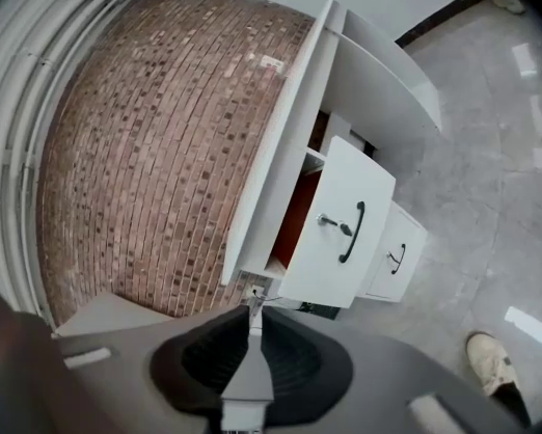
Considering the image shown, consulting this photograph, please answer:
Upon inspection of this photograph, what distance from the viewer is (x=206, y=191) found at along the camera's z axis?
0.86 metres

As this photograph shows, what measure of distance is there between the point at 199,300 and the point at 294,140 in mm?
1103

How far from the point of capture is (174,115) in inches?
29.99

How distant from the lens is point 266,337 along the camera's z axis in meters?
0.09

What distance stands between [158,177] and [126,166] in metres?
0.25

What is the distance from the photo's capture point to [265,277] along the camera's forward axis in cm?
101.9

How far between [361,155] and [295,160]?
143mm

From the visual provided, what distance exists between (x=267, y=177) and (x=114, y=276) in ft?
4.25

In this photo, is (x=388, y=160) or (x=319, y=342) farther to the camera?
(x=388, y=160)

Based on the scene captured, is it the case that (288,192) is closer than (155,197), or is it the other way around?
(288,192)

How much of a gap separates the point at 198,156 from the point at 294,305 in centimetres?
117.7

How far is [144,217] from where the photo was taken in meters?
0.79

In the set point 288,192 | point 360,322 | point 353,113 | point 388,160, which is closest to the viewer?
point 288,192

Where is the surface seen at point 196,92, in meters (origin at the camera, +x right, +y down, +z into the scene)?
(-0.434, -0.775, 0.772)

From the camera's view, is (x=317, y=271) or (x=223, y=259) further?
(x=223, y=259)

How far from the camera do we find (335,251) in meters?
0.28

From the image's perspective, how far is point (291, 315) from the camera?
9.2 centimetres

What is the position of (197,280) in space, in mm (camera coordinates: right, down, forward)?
(-479, 420, 919)

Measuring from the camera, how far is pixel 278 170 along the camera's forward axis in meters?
0.35

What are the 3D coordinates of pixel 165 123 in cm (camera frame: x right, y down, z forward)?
(-61.5, -58.0, 75.4)

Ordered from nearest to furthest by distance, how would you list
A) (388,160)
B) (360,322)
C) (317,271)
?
1. (317,271)
2. (360,322)
3. (388,160)

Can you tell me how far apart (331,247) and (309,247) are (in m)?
0.04

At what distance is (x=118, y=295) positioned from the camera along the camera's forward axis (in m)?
0.79
